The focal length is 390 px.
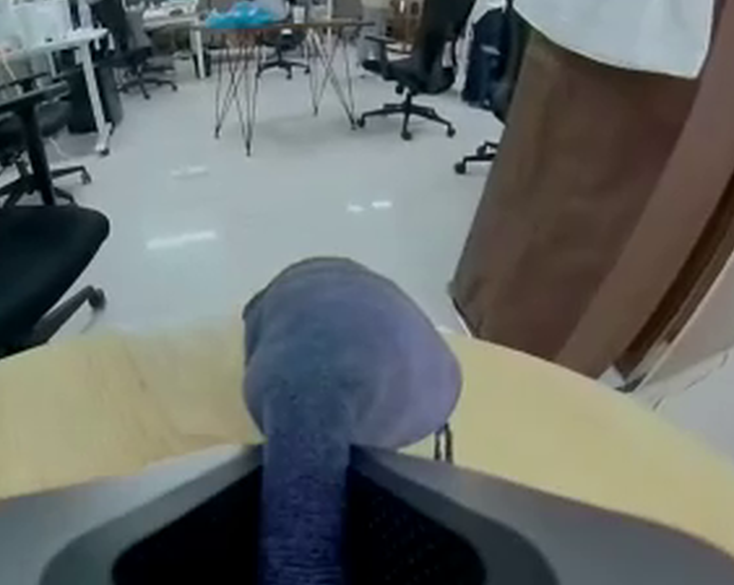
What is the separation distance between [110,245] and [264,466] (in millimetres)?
1731

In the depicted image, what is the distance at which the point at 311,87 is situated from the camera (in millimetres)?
3399

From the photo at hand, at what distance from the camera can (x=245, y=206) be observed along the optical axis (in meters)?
1.75

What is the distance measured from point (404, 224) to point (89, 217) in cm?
128.5

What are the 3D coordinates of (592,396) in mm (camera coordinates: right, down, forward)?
(125, 59, 205)

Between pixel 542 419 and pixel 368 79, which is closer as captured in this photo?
pixel 542 419

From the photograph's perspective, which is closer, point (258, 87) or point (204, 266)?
point (204, 266)

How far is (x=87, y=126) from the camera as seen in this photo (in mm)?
2248

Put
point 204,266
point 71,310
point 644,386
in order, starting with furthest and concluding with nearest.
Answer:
point 204,266 → point 71,310 → point 644,386

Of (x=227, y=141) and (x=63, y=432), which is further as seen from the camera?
(x=227, y=141)

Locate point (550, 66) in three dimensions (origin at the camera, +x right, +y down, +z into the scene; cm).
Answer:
(32.6, -38.0, 58.9)

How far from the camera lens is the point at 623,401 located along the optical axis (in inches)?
7.96

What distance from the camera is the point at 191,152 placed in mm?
2185

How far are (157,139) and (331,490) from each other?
2.88 m

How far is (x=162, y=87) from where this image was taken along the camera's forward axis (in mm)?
3389

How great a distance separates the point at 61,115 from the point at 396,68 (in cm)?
201.4

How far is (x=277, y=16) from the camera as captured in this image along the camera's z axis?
6.000 feet

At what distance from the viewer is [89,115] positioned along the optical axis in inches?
86.34

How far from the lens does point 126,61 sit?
2801mm

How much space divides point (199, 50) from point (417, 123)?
2.76 meters

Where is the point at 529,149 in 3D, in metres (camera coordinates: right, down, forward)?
(0.312, -0.264, 0.695)

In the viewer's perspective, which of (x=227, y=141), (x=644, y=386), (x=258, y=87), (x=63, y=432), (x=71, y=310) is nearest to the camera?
(x=63, y=432)

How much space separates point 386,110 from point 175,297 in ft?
7.14
